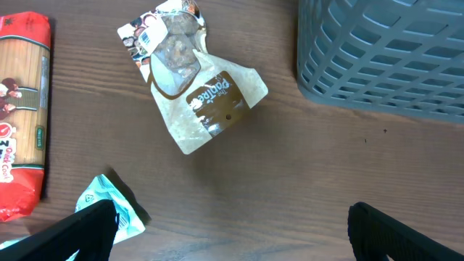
Query: What side-to-side motion aligns the claw with the brown-and-white snack packet @ (x=206, y=90)? [cm]
Result: 3.6 to the left
Query: How far should I advance the hand so its fingertips are level with the brown-and-white snack packet @ (x=206, y=90)? [cm] Number only.
Result: 23.7
